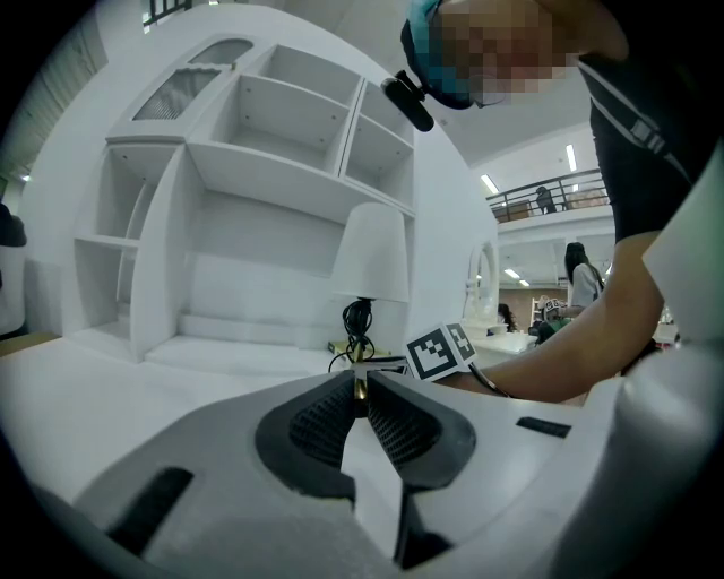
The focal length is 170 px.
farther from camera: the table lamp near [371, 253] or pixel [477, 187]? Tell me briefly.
My answer is pixel [477, 187].

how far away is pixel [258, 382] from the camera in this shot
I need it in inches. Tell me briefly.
I'd estimate 11.9 in.

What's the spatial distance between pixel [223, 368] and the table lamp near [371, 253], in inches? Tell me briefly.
16.2 in

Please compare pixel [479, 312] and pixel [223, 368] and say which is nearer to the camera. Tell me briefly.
I'd say pixel [223, 368].

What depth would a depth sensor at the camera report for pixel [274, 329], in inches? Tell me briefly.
Approximately 20.9 in.

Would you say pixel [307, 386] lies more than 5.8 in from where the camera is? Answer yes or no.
no

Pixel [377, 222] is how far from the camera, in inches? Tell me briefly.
That's 10.9 in.

